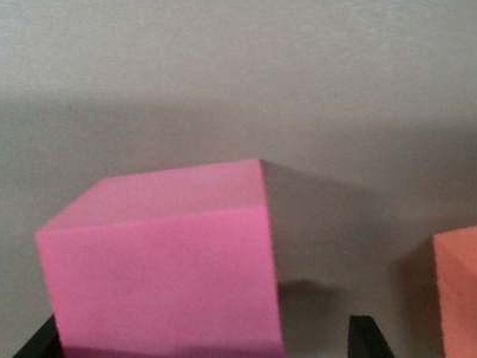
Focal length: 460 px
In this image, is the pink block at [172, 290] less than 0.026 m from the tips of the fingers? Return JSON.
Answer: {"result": false}
